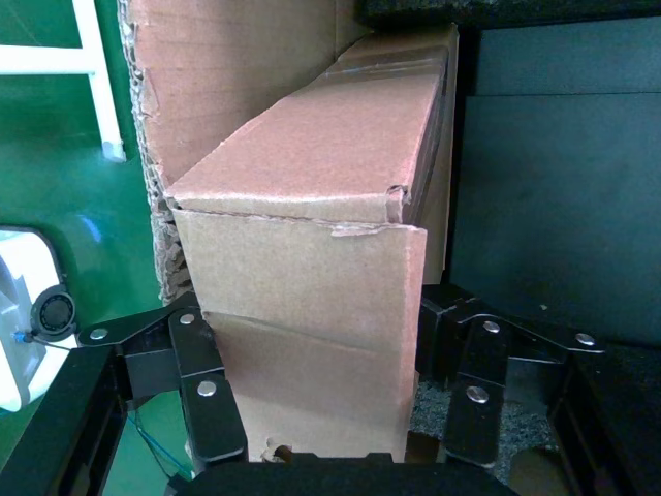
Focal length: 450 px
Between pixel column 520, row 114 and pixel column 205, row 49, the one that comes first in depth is pixel column 205, row 49.
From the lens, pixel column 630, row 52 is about 26.9 cm away.
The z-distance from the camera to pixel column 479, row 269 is 36.1 cm.
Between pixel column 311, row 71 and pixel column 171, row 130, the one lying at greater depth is pixel column 311, row 71.
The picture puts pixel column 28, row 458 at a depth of 7.5 cm.
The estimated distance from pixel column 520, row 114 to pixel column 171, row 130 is 23.9 cm.
